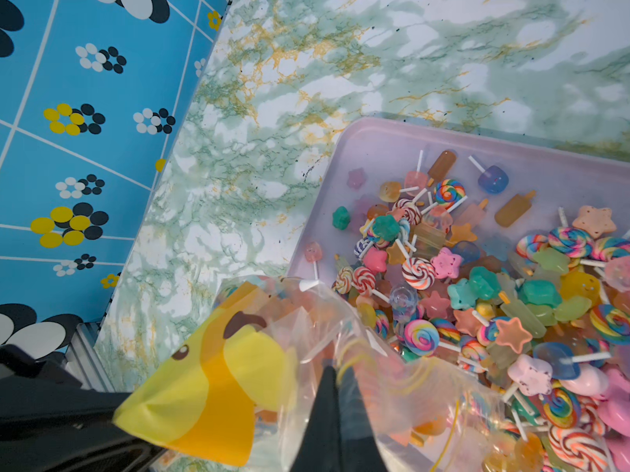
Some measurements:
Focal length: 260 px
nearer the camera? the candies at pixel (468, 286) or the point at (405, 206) The candies at pixel (468, 286) is closer to the camera.
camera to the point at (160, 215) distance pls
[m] Maybe 0.476m.
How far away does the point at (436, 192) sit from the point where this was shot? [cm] Roughly 24.4cm.
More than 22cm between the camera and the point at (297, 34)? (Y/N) Y.
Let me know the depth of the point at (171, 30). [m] Depth: 0.499m.
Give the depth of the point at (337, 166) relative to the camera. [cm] Estimated at 31.0cm.
